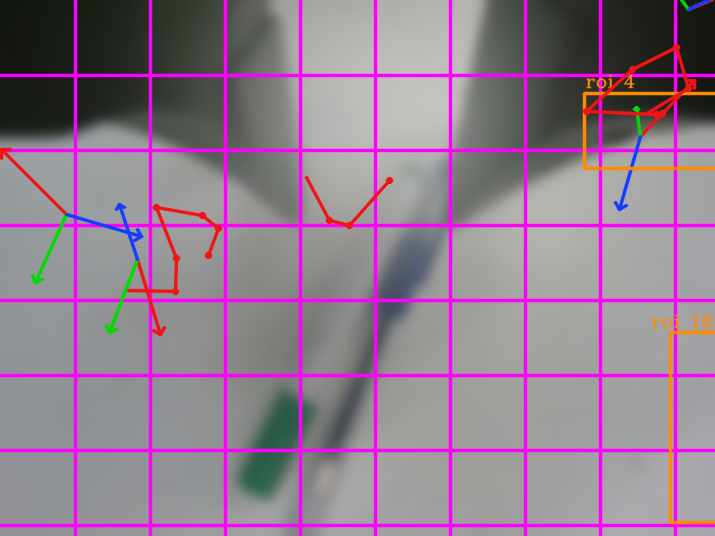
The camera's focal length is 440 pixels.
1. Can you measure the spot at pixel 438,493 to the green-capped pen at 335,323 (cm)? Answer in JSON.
{"value_cm": 6.6}
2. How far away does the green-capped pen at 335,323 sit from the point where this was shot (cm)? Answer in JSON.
{"value_cm": 15.0}
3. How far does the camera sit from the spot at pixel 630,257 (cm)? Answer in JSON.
{"value_cm": 18.0}
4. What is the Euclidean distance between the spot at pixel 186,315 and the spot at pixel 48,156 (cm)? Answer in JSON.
{"value_cm": 7.5}
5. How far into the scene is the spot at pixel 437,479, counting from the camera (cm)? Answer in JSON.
{"value_cm": 14.5}
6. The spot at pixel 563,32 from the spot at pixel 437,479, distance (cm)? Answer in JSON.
{"value_cm": 13.4}
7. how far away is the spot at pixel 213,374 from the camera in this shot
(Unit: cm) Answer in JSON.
{"value_cm": 14.3}
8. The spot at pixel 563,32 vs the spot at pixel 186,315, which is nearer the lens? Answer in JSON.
{"value": "spot at pixel 563,32"}
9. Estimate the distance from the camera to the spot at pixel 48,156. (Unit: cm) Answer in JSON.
{"value_cm": 15.3}
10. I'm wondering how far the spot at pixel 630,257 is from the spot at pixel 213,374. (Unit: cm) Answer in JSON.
{"value_cm": 17.0}
